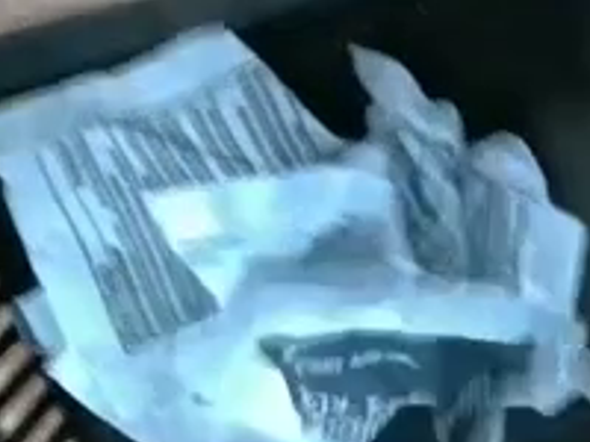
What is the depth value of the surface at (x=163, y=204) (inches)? 5.2in
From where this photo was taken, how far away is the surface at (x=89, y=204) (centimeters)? 13.7cm
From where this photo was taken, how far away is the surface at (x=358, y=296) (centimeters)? 12.2cm
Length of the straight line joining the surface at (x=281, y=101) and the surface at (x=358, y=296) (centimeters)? 2.9cm
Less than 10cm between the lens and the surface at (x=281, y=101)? no
